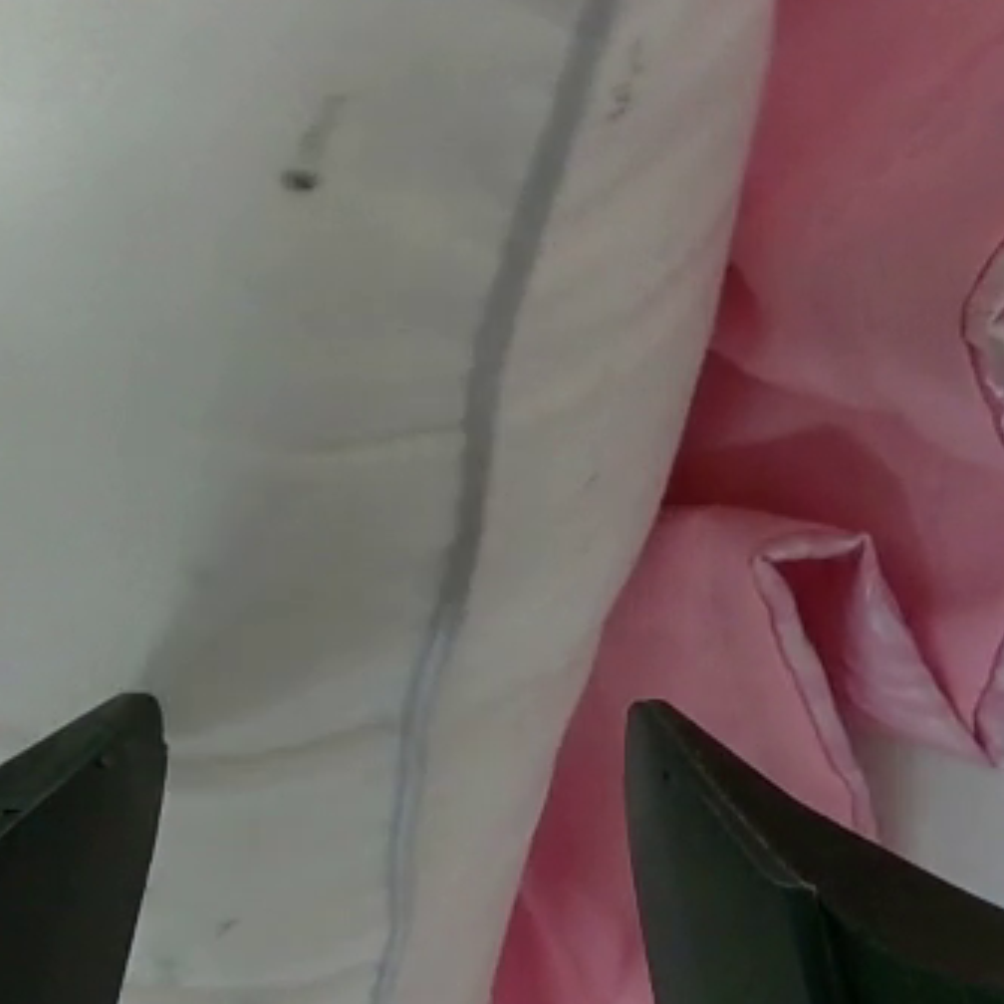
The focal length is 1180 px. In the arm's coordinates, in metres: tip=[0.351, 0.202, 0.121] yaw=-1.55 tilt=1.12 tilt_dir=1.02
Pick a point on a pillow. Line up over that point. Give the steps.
Pillow: at (213, 249)
Going straight down, the gripper lands at: (935, 574)
Gap right in the image ≈ -0.011 m
Gap up in the image ≈ 0.058 m
Image right, in the arm's axes = (cos(yaw), sin(yaw)) = (cos(-1.55), sin(-1.55)) = (0.021, -1.000)
Image up, in the arm's axes = (-sin(yaw), cos(yaw)) = (1.000, 0.021)
Move = gap right × image right + gap up × image up = -0.011 × (0.021, -1.000) + 0.058 × (1.000, 0.021) = (0.058, 0.012) m
New position = tip + move = (0.351, 0.202) + (0.058, 0.012) = (0.409, 0.214) m
Distance to move = √(0.058² + 0.012²) = 0.059 m
Lined up before moving (within 0.02 m)? 0.059 ≥ 0.02, so no
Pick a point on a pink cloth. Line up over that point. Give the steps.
Pink cloth: at (877, 539)
Going straight down, the gripper lands at: (935, 574)
Gap right in the image ≈ -0.012 m
Gap up in the image ≈ 0.003 m
Image right, in the arm's axes = (cos(yaw), sin(yaw)) = (cos(-1.55), sin(-1.55)) = (0.021, -1.000)
Image up, in the arm's axes = (-sin(yaw), cos(yaw)) = (1.000, 0.021)
Move = gap right × image right + gap up × image up = -0.012 × (0.021, -1.000) + 0.003 × (1.000, 0.021) = (0.003, 0.012) m
New position = tip + move = (0.351, 0.202) + (0.003, 0.012) = (0.354, 0.214) m
Distance to move = √(0.003² + 0.012²) = 0.012 m
Lined up before moving (within 0.02 m)? 0.012 < 0.02, so yes
